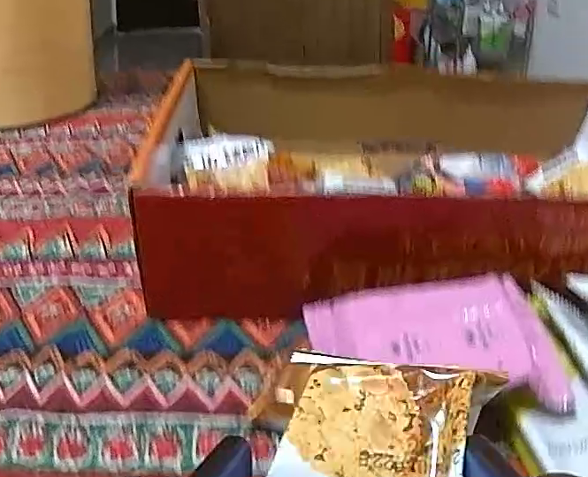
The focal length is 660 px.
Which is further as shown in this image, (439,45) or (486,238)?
(439,45)

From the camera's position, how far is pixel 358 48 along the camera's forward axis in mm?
1222

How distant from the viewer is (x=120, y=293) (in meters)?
0.329

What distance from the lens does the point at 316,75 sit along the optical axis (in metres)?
0.474

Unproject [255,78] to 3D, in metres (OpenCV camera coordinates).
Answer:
(-0.029, -0.117, 0.474)

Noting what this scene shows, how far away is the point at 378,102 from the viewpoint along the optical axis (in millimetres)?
487

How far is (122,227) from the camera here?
39.0 centimetres

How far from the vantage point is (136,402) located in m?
0.258

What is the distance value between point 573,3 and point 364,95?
1.559 metres

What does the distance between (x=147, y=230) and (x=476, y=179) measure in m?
0.199

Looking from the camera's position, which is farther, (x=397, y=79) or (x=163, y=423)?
(x=397, y=79)

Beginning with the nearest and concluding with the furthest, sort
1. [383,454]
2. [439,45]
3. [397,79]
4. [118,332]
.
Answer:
[383,454]
[118,332]
[397,79]
[439,45]

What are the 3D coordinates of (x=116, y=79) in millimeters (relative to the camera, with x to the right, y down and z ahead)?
(-193, -172, 685)

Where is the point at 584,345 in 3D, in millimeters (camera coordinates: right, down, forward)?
(110, 40, 233)

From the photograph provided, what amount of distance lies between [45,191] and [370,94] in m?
0.244

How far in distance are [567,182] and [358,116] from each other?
18.8 centimetres

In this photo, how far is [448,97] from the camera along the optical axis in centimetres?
48.4

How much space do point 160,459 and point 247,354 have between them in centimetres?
7.0

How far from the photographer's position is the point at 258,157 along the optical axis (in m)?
0.357

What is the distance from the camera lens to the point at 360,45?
4.009 feet

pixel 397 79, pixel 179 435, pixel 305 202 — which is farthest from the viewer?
pixel 397 79

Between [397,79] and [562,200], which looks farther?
[397,79]

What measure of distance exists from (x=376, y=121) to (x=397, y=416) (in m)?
0.374
